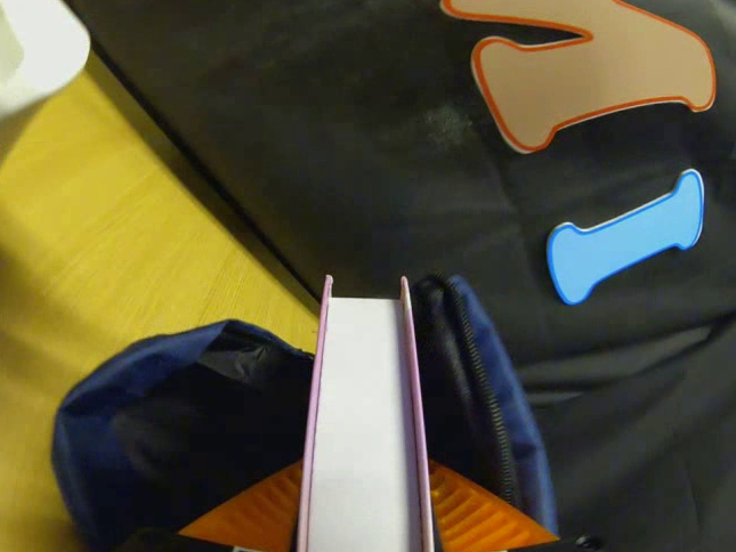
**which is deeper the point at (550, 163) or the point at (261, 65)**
The point at (550, 163).

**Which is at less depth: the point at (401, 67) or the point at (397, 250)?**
The point at (401, 67).

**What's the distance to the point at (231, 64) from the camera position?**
About 27.1 cm.

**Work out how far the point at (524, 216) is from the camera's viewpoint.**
About 37.4 cm.

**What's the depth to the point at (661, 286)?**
About 42.7 cm.

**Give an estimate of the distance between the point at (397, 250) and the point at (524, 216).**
About 15.2 cm.

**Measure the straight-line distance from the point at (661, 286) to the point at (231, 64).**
About 64.0 cm.

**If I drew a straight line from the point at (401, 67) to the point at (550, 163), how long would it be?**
About 18.3 cm.

